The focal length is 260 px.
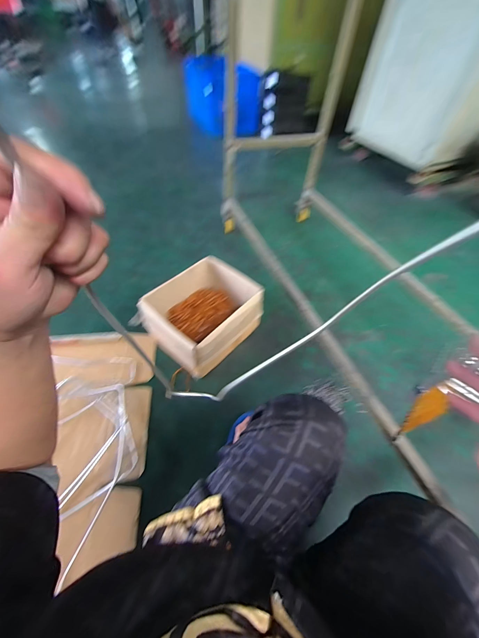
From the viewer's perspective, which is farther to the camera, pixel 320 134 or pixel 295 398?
pixel 320 134

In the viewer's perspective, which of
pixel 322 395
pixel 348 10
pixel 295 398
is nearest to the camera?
pixel 295 398

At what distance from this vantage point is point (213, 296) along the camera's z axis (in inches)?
37.06

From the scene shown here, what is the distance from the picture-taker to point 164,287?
833mm

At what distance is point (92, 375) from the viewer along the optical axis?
2.698 ft

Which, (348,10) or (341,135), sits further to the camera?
(341,135)

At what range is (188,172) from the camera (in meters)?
1.878

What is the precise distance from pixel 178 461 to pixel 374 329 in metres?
0.810

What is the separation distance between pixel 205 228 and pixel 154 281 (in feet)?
1.649

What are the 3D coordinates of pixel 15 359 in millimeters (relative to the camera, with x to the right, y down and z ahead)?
(-159, 29, 181)

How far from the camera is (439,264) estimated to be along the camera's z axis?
1475mm

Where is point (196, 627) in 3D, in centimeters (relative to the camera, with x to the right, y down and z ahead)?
(-2.8, 19.8, 16.4)

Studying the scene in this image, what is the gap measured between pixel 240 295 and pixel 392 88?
6.571 ft

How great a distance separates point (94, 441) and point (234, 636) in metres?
0.708

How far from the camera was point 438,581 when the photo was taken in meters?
0.275

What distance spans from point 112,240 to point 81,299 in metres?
0.346

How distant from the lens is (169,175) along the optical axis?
182.7 centimetres

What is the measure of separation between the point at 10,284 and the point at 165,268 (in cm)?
111.6

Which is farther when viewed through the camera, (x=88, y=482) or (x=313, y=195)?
(x=313, y=195)

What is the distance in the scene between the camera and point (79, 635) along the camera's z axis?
14.6 cm

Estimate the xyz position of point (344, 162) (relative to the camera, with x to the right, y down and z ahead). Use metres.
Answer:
(0.905, -1.347, 2.205)

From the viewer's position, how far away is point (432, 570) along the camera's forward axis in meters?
0.280

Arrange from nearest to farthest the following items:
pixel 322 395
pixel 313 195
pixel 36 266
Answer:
pixel 36 266 < pixel 322 395 < pixel 313 195
